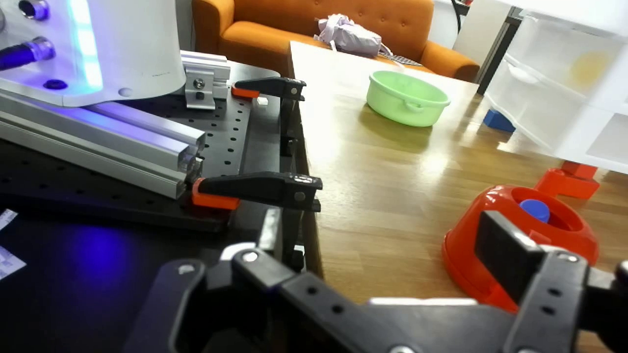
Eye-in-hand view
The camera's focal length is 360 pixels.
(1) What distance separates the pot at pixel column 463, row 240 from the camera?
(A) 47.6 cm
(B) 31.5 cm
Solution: (B)
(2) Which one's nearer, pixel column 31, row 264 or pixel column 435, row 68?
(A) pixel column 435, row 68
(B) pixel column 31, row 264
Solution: (B)
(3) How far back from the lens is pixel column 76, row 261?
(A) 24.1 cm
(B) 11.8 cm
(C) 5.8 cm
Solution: (A)
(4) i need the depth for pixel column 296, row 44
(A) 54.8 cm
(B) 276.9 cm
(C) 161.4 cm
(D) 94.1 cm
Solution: (D)
